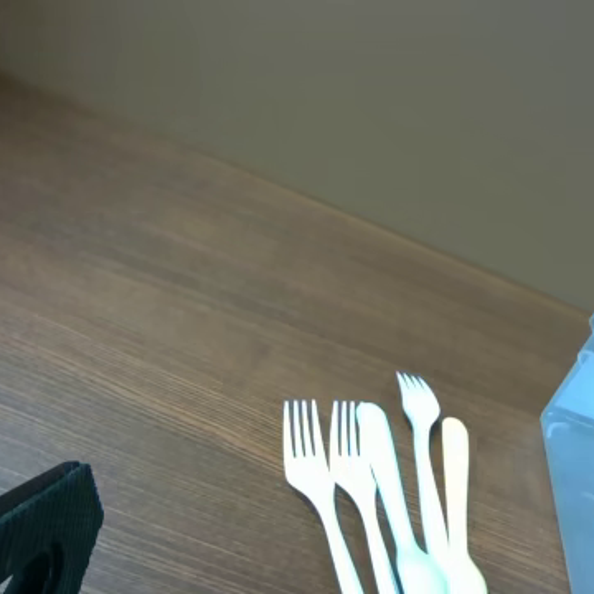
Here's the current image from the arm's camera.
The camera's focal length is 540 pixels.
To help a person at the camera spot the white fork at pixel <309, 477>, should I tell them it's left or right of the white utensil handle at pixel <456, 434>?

left

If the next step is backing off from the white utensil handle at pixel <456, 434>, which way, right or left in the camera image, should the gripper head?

left

